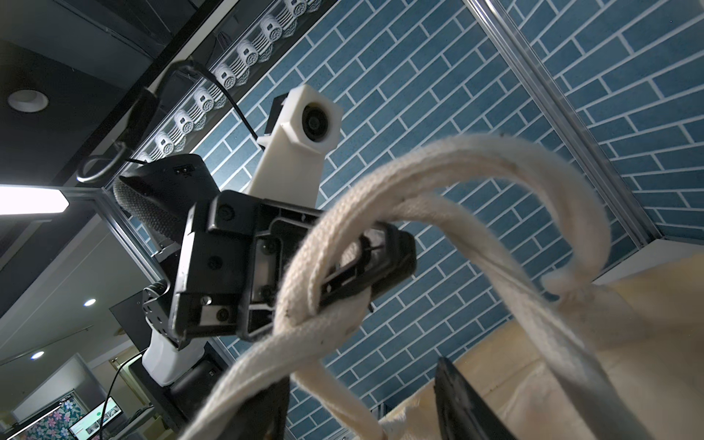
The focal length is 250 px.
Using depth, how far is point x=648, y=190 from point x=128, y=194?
81.6 centimeters
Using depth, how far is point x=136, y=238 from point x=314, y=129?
84.6 centimeters
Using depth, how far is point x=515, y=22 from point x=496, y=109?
15.8 centimeters
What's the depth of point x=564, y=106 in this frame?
54.1 centimeters
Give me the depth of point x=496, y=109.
58.1 centimeters
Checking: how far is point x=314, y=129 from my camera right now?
14.6 centimeters
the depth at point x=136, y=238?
72.0 centimeters
